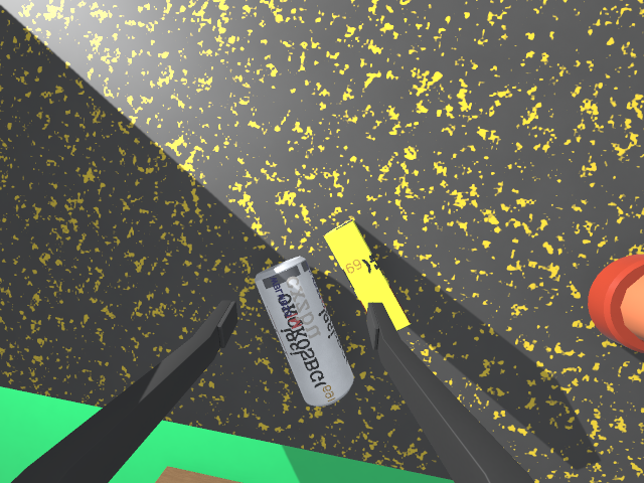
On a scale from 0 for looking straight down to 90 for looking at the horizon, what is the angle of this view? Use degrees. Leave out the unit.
7

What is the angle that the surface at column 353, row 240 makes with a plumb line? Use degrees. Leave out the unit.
90

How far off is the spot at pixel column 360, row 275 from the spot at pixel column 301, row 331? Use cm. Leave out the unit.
9.8

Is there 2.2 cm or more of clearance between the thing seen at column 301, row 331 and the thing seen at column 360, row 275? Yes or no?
yes

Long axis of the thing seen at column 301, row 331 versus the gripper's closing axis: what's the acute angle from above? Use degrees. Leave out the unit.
67

